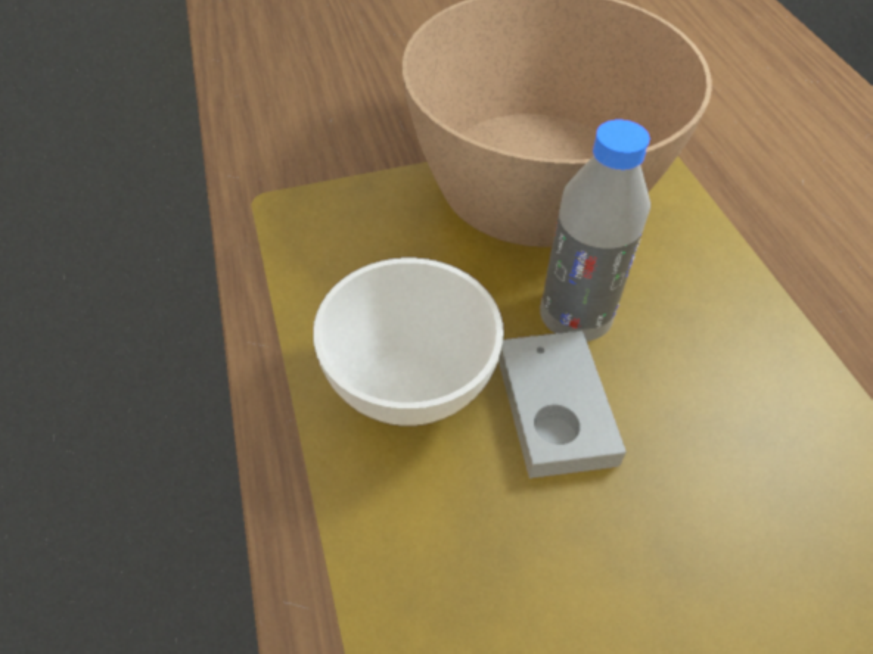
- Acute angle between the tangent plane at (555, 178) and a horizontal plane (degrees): 82 deg
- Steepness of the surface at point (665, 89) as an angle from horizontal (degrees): 76 deg
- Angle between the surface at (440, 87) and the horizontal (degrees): 73 deg
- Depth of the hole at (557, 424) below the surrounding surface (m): 0.016 m
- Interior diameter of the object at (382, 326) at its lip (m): 0.112 m
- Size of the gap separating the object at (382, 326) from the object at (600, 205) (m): 0.055 m
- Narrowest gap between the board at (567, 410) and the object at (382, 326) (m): 0.020 m
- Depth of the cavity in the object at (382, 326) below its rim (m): 0.060 m
